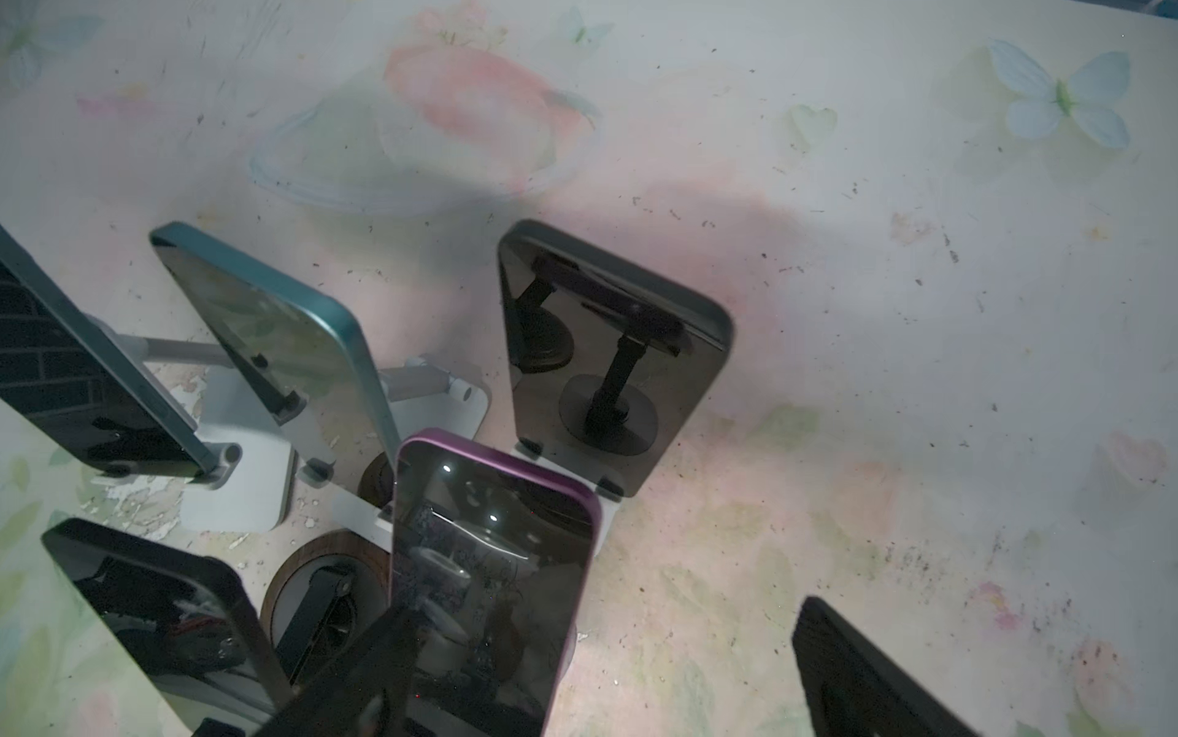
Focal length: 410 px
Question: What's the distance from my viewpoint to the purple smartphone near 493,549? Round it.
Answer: Around 14 centimetres

